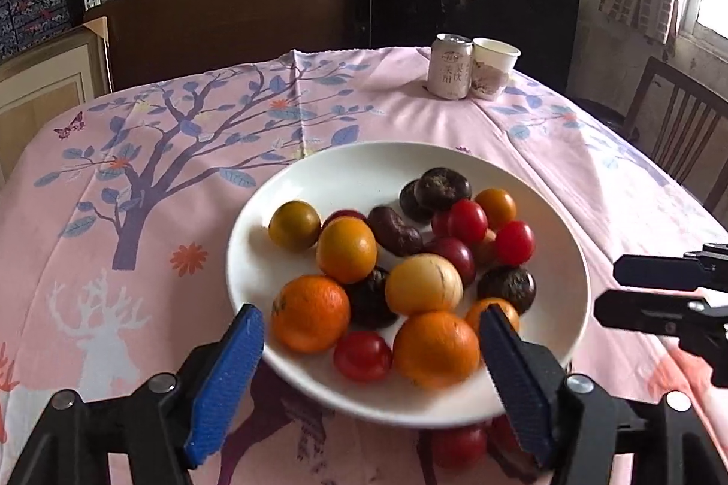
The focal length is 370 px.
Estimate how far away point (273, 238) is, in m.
0.258
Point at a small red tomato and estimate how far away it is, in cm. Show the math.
Location: (362, 355)
Edge pixels: (333, 357), (391, 357)
Size in the image = 391 - 333 = 58 px
True size: about 3.1 cm
Distance from the camera = focal length * true size / size in the image = 370 * 3.1 / 58 = 19.8 cm
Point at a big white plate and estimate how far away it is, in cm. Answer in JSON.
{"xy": [567, 309], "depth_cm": 22.2}
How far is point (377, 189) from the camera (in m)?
0.330
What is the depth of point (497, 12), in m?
1.178
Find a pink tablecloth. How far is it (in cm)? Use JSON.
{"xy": [136, 195], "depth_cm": 31.9}
